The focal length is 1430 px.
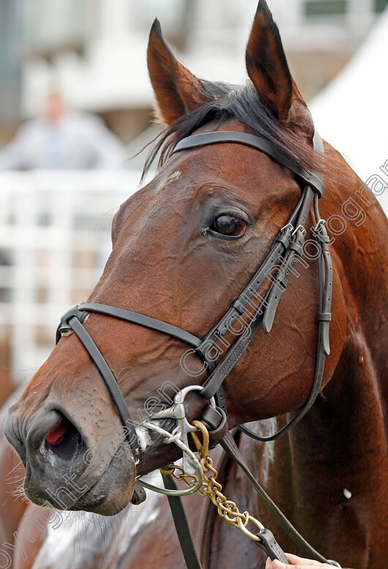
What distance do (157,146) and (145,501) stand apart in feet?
5.05

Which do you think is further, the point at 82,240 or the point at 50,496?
the point at 82,240

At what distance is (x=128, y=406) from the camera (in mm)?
3870

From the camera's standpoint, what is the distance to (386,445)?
4780 millimetres

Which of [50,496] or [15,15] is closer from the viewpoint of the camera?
[50,496]

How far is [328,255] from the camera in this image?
4427mm

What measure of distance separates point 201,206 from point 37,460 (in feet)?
3.12

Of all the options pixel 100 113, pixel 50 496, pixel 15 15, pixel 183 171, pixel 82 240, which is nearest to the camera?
pixel 50 496

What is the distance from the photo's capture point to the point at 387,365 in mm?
4812

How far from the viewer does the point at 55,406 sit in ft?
12.0

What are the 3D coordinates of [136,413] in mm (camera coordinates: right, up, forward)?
(-156, -350, 3889)

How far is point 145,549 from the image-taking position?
17.6 feet

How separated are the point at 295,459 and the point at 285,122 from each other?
1.14 m

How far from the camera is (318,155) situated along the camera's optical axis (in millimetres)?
4588

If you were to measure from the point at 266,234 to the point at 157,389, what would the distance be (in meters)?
0.65

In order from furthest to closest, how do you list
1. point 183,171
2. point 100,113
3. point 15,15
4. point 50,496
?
point 15,15 > point 100,113 > point 183,171 > point 50,496

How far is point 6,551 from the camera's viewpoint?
781 centimetres

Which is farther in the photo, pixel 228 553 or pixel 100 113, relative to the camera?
pixel 100 113

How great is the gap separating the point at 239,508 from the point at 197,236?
48.3 inches

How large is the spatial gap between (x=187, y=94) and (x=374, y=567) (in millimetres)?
1738

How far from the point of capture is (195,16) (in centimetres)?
3999

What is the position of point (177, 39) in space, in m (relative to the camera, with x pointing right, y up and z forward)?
(-0.46, 6.81, 39.83)

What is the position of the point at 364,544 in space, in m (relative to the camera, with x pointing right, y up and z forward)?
(0.56, -0.85, 4.71)
